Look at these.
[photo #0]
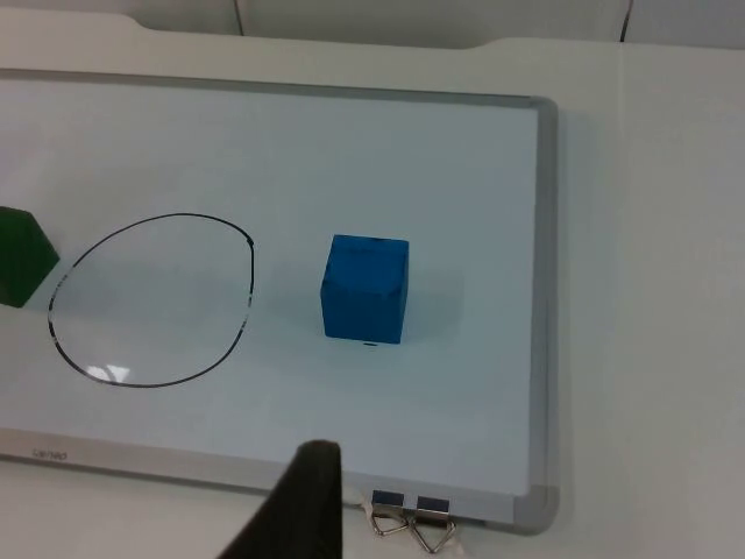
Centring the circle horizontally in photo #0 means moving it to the right.
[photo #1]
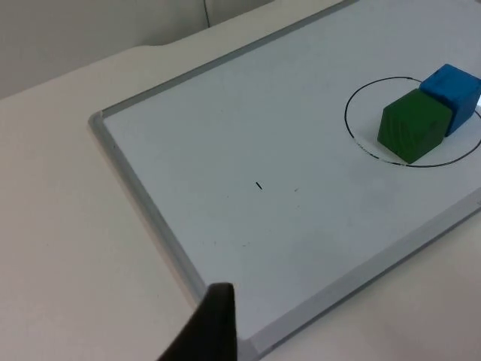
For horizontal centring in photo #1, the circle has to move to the left.
